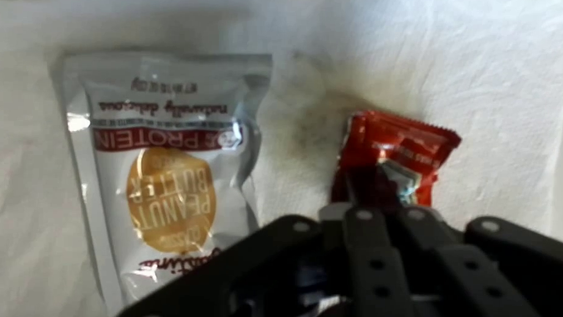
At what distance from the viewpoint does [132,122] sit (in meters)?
0.149

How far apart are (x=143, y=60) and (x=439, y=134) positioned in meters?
0.103

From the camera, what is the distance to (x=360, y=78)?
0.155m

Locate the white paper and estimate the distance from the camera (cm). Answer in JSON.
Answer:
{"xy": [516, 49], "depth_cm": 14.9}

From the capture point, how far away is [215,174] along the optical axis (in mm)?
159

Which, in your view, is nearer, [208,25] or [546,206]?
[208,25]

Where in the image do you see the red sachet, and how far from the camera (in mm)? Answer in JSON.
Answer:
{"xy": [402, 156], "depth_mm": 156}

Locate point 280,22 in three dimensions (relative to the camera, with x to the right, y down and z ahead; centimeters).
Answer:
(0.0, -4.5, 14.6)

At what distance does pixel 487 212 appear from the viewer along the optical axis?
174 millimetres

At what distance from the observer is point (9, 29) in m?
0.146

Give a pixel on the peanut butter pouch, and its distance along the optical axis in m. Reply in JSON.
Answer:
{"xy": [167, 195], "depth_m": 0.161}

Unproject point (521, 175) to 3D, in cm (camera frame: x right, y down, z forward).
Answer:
(9.0, 0.6, 16.9)

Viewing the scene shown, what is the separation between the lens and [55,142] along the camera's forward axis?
160 mm

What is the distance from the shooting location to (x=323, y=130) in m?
0.162

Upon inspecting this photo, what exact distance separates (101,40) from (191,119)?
4.0 cm

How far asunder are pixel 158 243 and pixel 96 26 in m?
0.079

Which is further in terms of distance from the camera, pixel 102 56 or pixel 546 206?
pixel 546 206

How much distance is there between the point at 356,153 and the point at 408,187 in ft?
0.074

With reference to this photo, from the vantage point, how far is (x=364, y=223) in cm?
12.5
